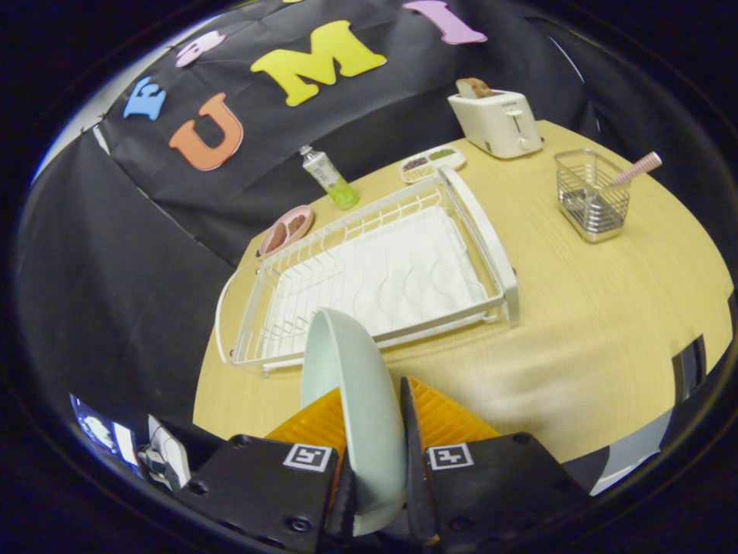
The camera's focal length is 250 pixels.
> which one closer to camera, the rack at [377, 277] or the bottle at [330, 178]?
The rack is nearer.
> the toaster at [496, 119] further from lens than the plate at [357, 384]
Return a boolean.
True
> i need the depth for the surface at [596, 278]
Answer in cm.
19.3 centimeters from the camera.
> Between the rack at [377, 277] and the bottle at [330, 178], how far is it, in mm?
Roughly 336 millimeters.
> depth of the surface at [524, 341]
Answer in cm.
Depth: 19.7 centimeters.
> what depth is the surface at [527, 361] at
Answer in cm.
Roughly 18.2 centimeters.
